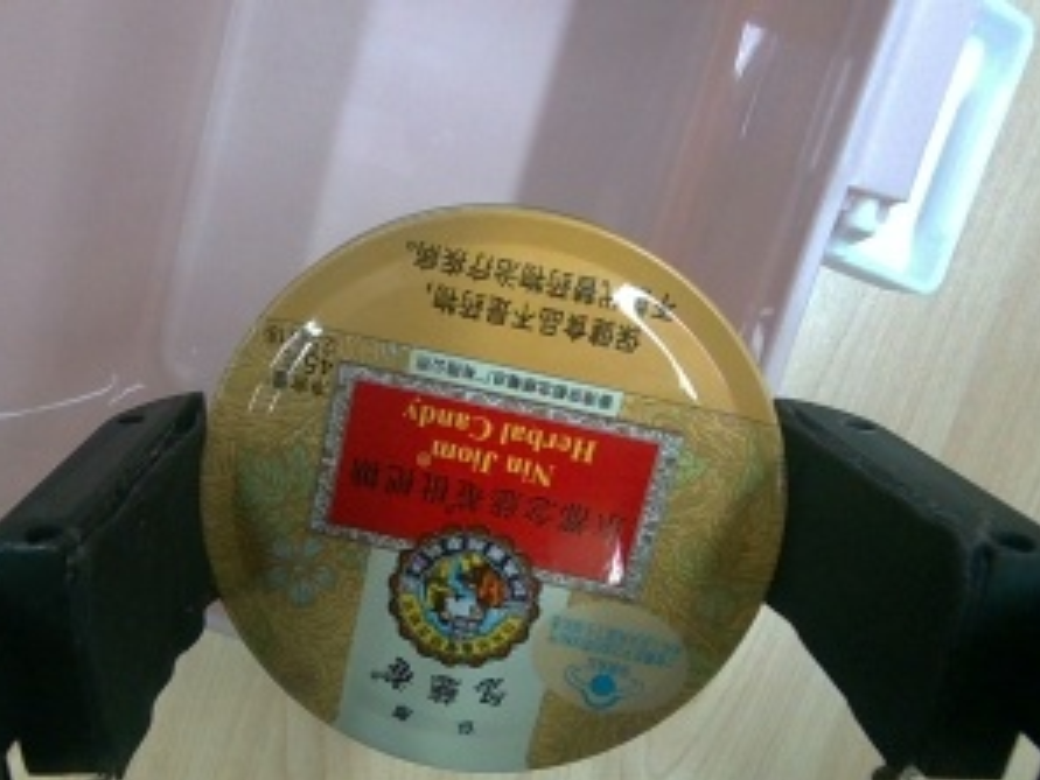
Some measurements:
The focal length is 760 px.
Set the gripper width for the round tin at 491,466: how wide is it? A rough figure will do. Around 7 cm
